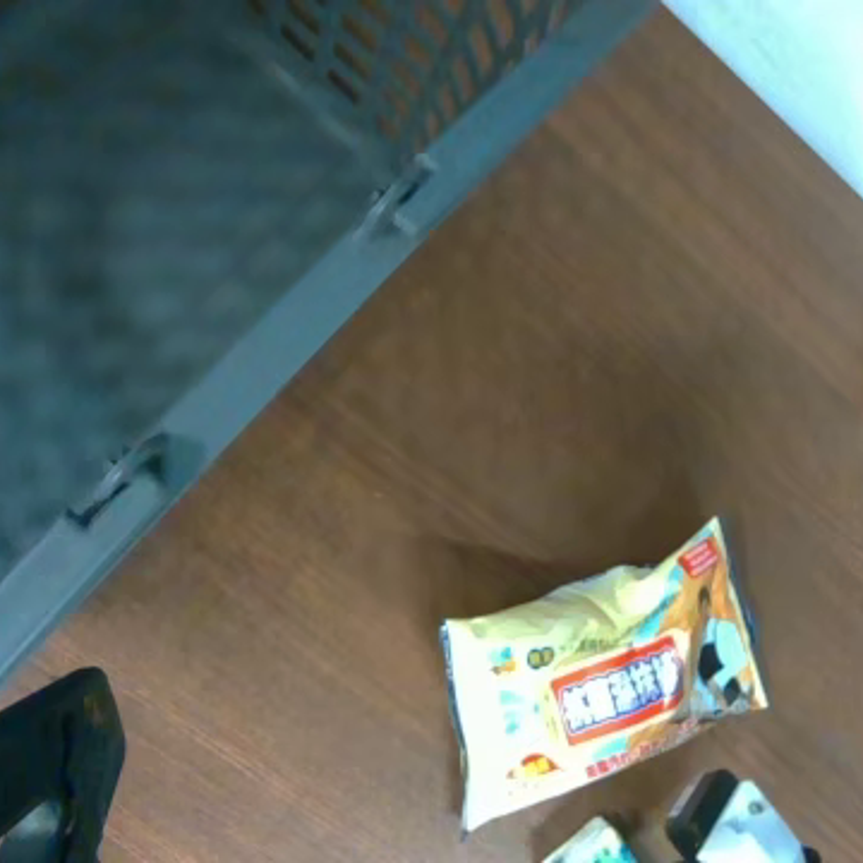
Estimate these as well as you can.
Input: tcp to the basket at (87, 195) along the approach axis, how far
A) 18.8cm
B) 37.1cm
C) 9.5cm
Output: B) 37.1cm
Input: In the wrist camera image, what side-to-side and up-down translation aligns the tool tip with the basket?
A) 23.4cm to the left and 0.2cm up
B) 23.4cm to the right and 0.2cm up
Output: A) 23.4cm to the left and 0.2cm up
